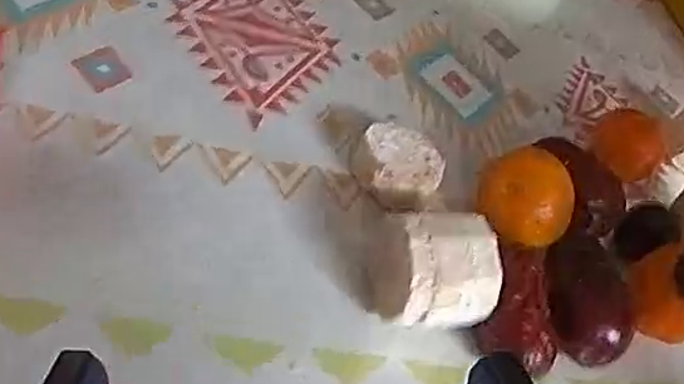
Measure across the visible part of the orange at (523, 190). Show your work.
True size ≈ 3.5 cm
Edges: (498, 158), (560, 237)
Size in the image = √((560 − 498)² + (237 − 158)²) = 100 px
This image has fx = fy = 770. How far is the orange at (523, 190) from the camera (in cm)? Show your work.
Depth = focal length × true size ÷ size in the image = 770 × 3.5 ÷ 100 = 26.9 cm
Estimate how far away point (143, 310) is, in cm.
20.7
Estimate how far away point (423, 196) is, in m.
0.26
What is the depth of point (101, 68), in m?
0.27
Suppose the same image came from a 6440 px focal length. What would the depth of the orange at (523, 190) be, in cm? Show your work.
Depth = focal length × true size ÷ size in the image = 6440 × 3.5 ÷ 100 = 225.4 cm
